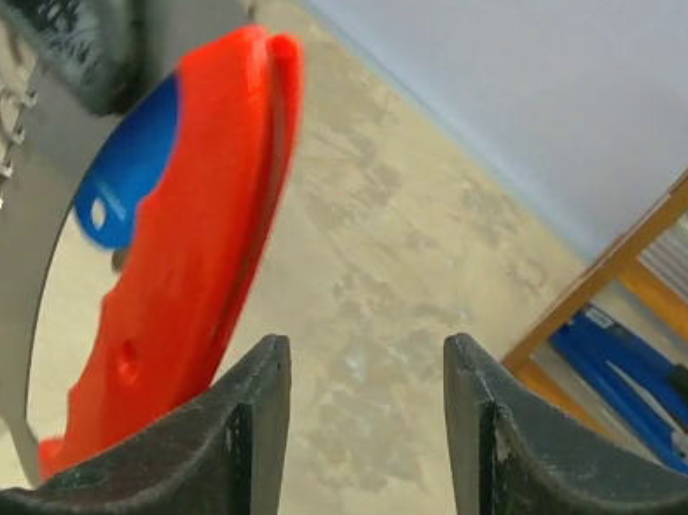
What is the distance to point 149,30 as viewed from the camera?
4.75 inches

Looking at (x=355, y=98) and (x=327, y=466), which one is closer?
(x=327, y=466)

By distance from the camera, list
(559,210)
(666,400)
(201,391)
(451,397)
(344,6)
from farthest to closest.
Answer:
1. (344,6)
2. (559,210)
3. (666,400)
4. (451,397)
5. (201,391)

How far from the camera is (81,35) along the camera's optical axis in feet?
0.397

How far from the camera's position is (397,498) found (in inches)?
17.47

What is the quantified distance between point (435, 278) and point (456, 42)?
0.232 m

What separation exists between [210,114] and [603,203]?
56.5 centimetres

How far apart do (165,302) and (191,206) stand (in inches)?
0.68

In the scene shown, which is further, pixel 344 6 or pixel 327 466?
pixel 344 6

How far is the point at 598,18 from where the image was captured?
535mm

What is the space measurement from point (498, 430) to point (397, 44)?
2.084ft

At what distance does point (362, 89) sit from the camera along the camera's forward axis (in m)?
0.656

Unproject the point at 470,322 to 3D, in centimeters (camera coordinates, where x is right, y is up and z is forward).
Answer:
(10.0, -5.1, 53.9)

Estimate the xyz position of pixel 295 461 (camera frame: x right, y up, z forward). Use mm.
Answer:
(-31, -132, 440)

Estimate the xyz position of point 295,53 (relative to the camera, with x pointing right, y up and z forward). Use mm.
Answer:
(-7, 28, 95)

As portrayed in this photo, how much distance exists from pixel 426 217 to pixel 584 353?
171mm

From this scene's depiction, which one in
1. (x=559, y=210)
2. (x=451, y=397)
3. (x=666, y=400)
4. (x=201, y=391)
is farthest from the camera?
(x=559, y=210)

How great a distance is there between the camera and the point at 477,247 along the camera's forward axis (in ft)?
1.920

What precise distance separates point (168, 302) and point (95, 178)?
39mm

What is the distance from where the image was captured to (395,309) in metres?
0.526

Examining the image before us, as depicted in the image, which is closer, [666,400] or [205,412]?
[205,412]

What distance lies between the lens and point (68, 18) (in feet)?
0.403

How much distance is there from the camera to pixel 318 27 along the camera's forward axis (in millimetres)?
692
